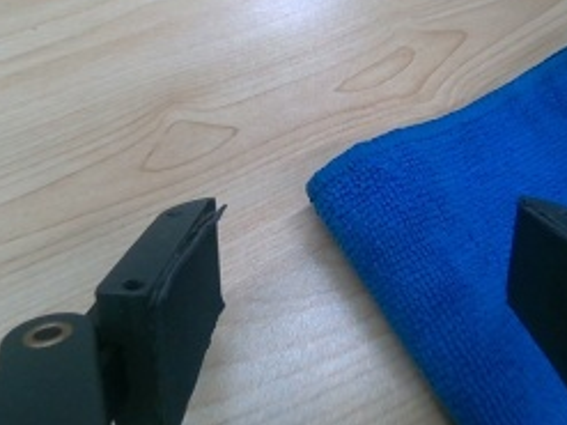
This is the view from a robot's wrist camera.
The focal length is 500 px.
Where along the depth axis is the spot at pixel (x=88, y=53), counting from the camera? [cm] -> 16.8 centimetres
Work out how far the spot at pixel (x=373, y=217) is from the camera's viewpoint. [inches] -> 5.1 inches
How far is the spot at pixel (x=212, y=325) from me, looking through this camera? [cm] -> 9.5 centimetres
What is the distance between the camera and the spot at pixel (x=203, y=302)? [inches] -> 3.5 inches
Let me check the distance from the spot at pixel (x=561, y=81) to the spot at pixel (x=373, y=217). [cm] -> 8.9 centimetres
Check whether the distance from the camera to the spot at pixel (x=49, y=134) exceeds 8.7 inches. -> no
